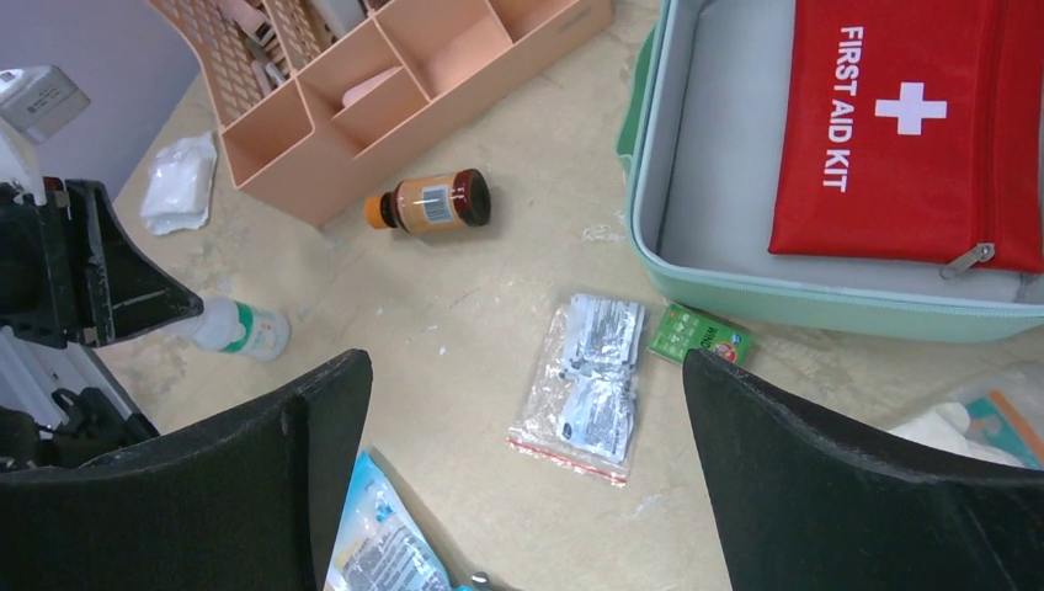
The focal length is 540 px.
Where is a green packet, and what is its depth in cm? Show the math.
Pixel: (686, 331)
Opposite edges: (658, 325), (741, 360)
Size in pixels = sqrt((741 - 658)**2 + (360 - 325)**2) = 90 px
Actual size ~ 5.5 cm
Distance = focal length * actual size / size in pixels = 540 * 5.5 / 90 = 33.0 cm
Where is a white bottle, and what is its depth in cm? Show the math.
Pixel: (240, 329)
Opposite edges: (221, 351), (236, 302)
Size in pixels = sqrt((236 - 221)**2 + (351 - 302)**2) = 51 px
Actual size ~ 4.1 cm
Distance = focal length * actual size / size in pixels = 540 * 4.1 / 51 = 43.4 cm
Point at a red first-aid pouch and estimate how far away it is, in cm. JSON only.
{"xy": [911, 165], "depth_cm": 30.7}
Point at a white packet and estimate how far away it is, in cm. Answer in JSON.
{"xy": [175, 203], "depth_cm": 55.3}
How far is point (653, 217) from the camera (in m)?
0.34
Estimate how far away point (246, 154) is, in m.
0.46
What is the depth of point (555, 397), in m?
0.38
